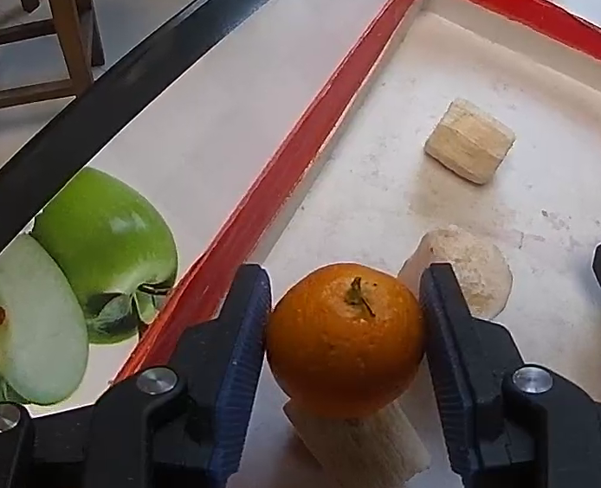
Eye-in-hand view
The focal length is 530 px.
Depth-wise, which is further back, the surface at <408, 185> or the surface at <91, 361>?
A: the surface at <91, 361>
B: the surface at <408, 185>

B

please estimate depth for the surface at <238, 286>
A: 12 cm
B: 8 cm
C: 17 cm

A

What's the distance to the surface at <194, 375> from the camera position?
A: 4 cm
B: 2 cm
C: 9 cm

C

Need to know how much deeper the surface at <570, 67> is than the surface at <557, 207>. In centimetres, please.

3 cm.

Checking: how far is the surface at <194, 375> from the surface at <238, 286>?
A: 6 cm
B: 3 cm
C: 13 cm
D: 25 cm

B

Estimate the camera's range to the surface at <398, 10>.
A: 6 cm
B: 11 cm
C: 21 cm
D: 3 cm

C

